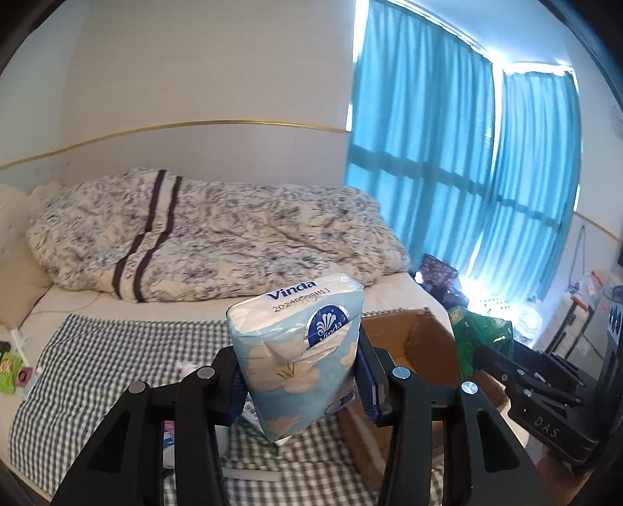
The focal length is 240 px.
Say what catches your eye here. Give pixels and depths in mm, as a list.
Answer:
- bed [393, 292]: 783 mm
- checked cloth [116, 350]: 445 mm
- rumpled patterned duvet [218, 241]: 880 mm
- Vinda tissue pack [297, 350]: 76 mm

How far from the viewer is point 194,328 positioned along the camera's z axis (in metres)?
0.569

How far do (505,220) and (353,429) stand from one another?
2392 millimetres

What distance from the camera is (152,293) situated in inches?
25.12

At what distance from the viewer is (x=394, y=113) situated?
132.1cm

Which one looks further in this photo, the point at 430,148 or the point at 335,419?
the point at 430,148

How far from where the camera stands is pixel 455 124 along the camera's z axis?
1396mm

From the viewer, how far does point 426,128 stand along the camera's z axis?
1.400 metres

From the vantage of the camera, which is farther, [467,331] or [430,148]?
[430,148]

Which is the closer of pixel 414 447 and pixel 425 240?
pixel 414 447

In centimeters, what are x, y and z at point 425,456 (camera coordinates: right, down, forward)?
(3.1, 4.8, 4.0)

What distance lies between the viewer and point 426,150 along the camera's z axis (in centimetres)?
150.9

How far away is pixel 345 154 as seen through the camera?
136.4cm

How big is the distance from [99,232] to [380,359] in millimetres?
1083

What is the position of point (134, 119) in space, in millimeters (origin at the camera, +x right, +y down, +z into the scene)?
(-1013, -896, 979)

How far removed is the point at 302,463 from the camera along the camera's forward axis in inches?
11.35

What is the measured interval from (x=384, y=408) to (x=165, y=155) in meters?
1.516

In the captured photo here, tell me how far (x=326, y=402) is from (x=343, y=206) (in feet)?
3.109
